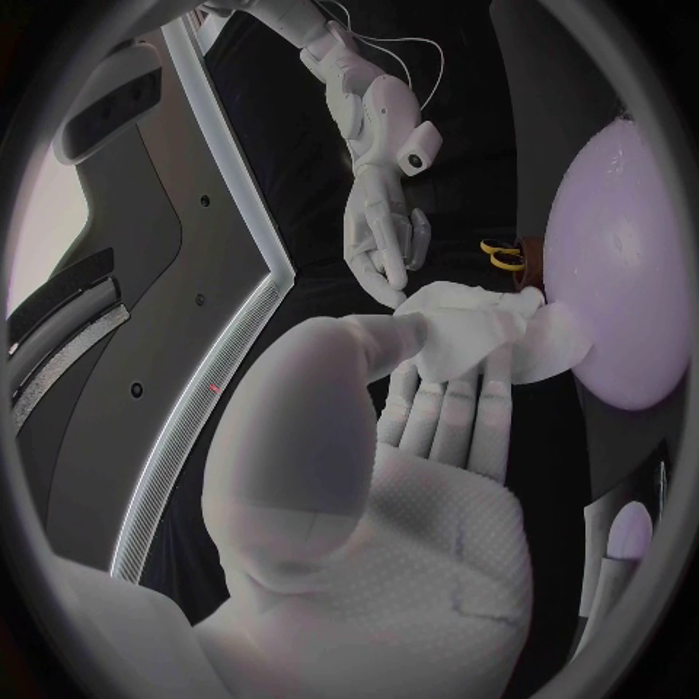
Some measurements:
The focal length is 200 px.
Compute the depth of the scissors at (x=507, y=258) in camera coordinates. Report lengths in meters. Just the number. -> 0.278
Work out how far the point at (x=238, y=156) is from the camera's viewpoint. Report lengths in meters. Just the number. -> 1.070
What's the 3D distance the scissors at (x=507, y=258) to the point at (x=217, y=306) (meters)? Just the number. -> 1.528
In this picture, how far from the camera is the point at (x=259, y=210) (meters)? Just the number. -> 1.332
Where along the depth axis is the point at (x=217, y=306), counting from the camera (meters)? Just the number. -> 1.196
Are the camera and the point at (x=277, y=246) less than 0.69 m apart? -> No.
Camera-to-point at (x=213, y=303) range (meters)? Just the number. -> 1.166
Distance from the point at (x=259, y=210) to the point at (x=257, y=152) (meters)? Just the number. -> 0.375
